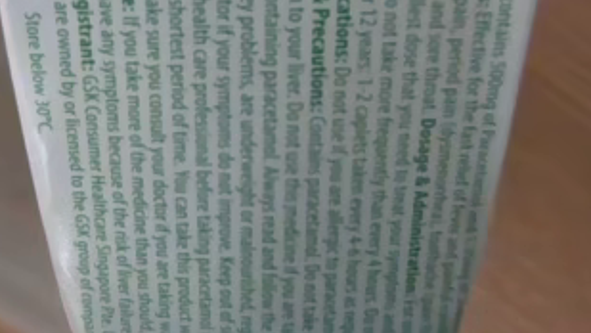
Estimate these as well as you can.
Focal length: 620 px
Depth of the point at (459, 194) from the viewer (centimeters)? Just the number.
6.6
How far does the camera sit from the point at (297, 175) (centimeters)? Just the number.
6.4
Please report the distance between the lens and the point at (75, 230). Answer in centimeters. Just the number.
6.6
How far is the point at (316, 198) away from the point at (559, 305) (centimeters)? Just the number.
30.7
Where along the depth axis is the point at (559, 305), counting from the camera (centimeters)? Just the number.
33.2
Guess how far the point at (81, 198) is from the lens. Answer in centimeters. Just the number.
6.4
